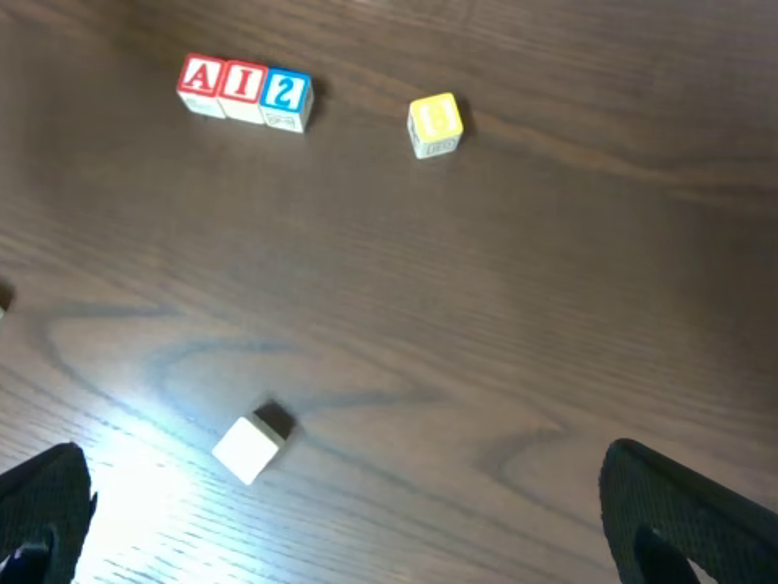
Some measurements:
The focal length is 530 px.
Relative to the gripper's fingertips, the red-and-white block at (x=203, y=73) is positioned 96 mm left, 56 mm up and 323 mm forward.
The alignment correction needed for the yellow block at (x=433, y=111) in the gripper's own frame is 63 mm right and 34 mm up.
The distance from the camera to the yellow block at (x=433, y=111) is 353 mm.
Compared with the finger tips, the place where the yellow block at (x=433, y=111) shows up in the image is higher.
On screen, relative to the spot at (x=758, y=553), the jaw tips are higher.
